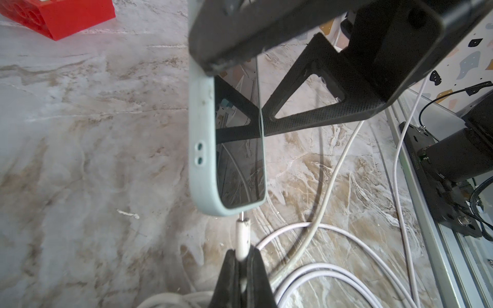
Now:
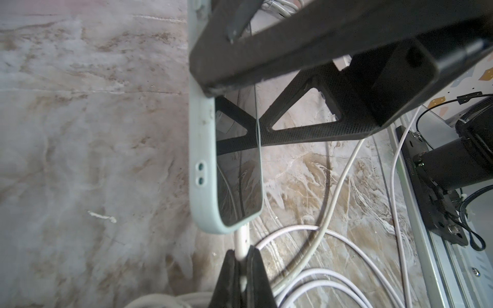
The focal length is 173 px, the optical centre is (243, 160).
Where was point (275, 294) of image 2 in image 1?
[278, 280]
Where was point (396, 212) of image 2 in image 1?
[400, 206]
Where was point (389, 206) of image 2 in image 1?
[393, 200]
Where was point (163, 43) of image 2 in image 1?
[172, 66]
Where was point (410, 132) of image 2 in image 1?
[413, 126]
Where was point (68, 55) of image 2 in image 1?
[97, 85]
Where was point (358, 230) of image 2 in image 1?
[359, 223]
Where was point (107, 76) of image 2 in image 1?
[128, 99]
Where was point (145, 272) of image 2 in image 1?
[164, 259]
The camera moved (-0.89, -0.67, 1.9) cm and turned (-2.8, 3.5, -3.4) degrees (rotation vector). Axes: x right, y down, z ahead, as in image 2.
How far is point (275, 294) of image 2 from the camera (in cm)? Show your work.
In image 1: (278, 280)
Lens distortion: small, but non-square pixels can throw off triangulation
Estimated depth ≈ 12.5 cm
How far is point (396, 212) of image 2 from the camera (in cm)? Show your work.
In image 1: (400, 206)
Lens distortion: small
Without the rotation = (400, 206) rotated by (2.8, -3.5, 3.4) degrees = (377, 203)
Disparity in x = 377 - 396 = -19 px
Pixels from centre = 377 - 243 = 134 px
Depth = (focal length × move right - pixels from centre × move ahead) / disparity = (173 × (-0.89) - 134 × 1.9) / (-19) = (-153.97 - 254.6) / (-19) = -408.57 / (-19) = 21.5 cm
